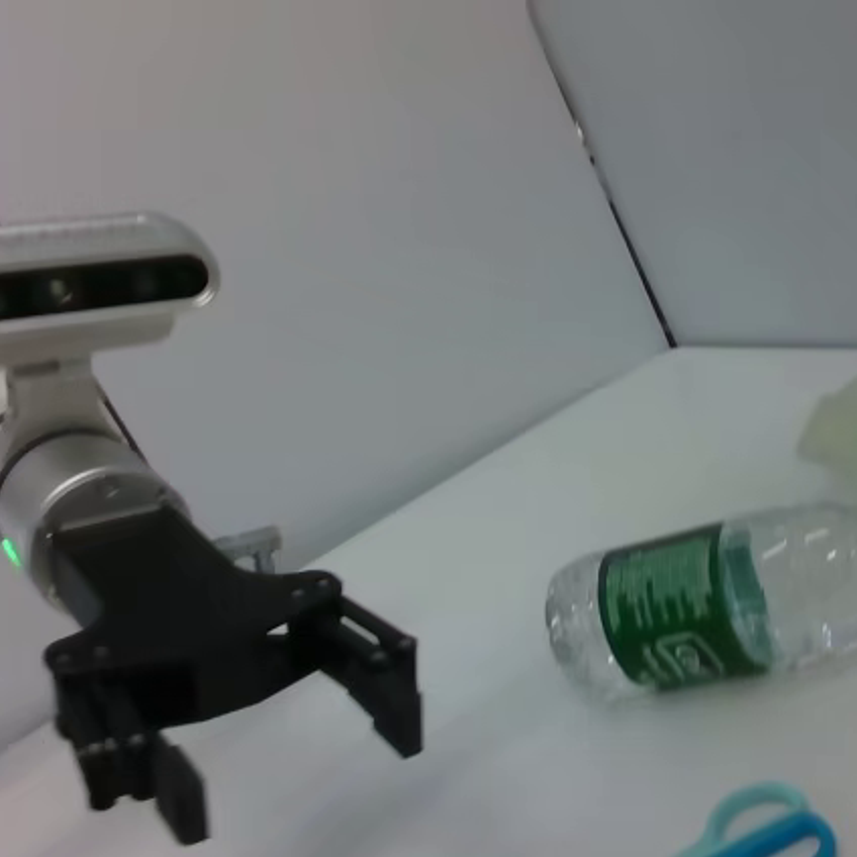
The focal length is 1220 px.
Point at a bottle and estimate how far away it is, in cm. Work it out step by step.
Pixel: (775, 591)
Edges: (752, 513), (791, 668)
Apparent size = √((791 - 752)² + (668 - 513)²) = 160 px
Real size ≈ 6.2 cm
Depth = focal length × real size / apparent size = 1220 × 6.2 / 160 = 47.3 cm
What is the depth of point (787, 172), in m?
0.766
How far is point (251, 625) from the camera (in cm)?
39.8
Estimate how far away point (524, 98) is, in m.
0.927
